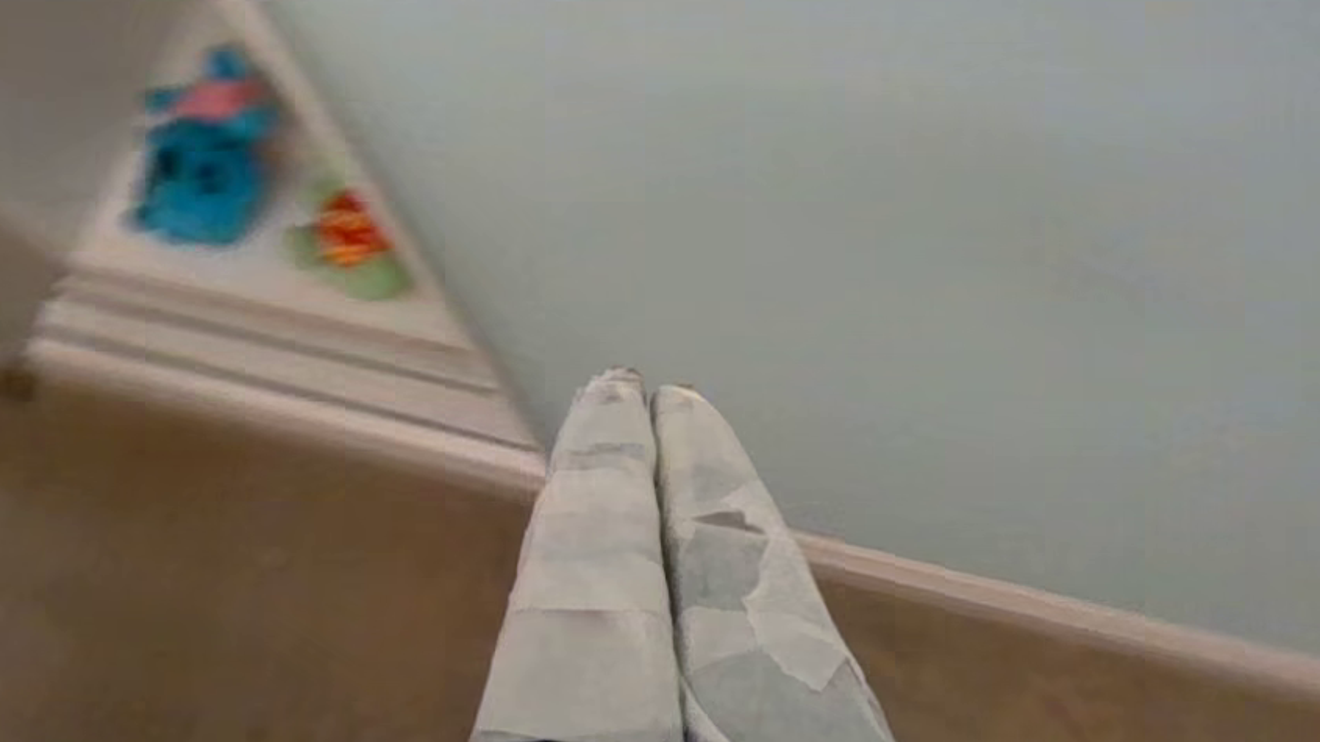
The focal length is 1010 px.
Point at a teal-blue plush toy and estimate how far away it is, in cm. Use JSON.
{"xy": [202, 200], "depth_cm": 93.3}
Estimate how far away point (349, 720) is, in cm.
93.0
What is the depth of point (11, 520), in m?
1.052
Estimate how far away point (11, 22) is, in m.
0.884
